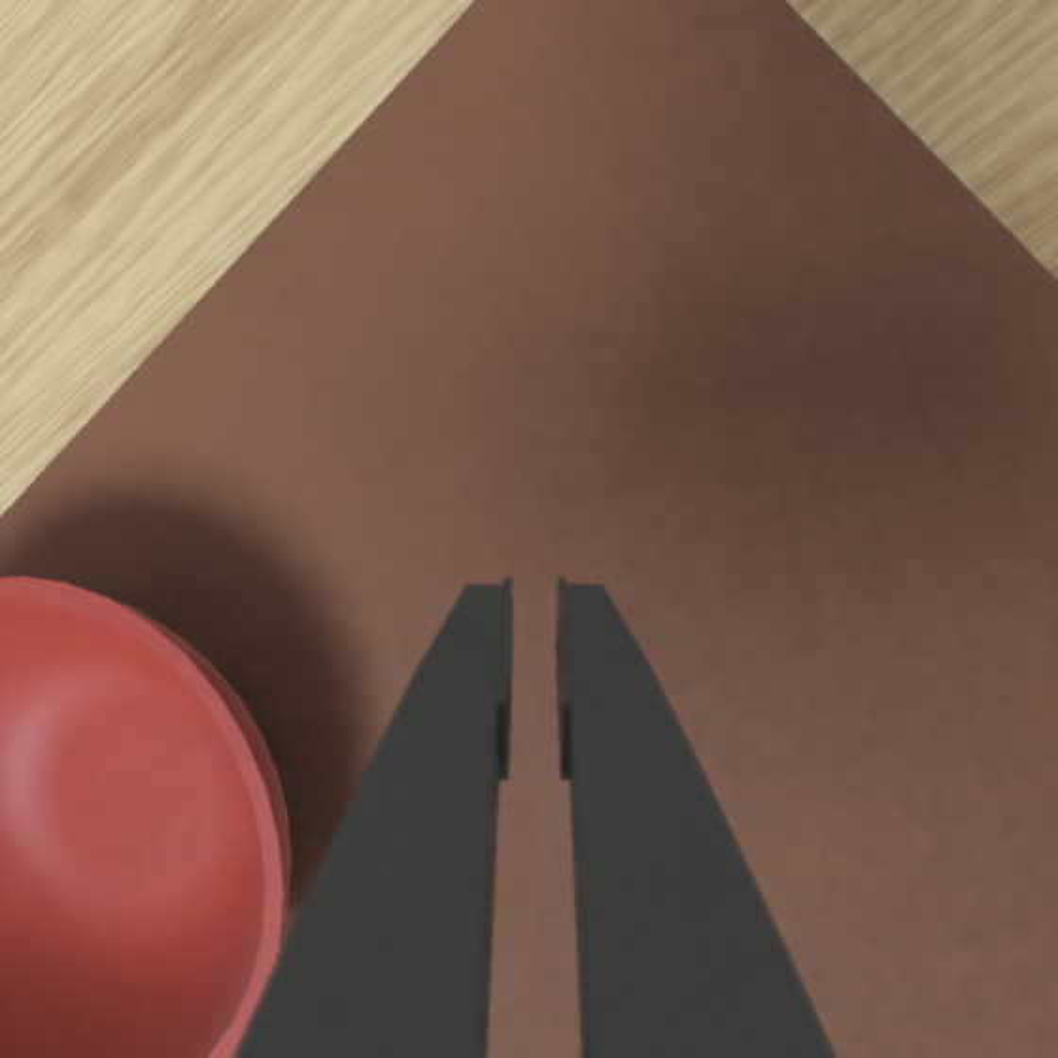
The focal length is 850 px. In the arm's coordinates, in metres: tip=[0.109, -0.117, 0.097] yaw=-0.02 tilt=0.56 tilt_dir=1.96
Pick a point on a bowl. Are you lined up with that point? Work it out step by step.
Bowl: at (129, 837)
Spot straight below the gripper: (614, 563)
Gap right in the image ≈ -0.095 m
Gap up in the image ≈ -0.056 m
Image right, in the arm's axes = (cos(yaw), sin(yaw)) = (cos(-0.02), sin(-0.02)) = (1.000, -0.020)
Image up, in the arm's axes = (-sin(yaw), cos(yaw)) = (0.020, 1.000)
Move = gap right × image right + gap up × image up = -0.095 × (1.000, -0.020) + (-0.056) × (0.020, 1.000) = (-0.096, -0.054) m
Goal = tip + move = (0.109, -0.117) + (-0.096, -0.054) = (0.013, -0.171) m
Distance to move = √((-0.096)² + (-0.054)²) = 0.110 m
Lined up (within 0.02 m)? 0.110 ≥ 0.02, so no
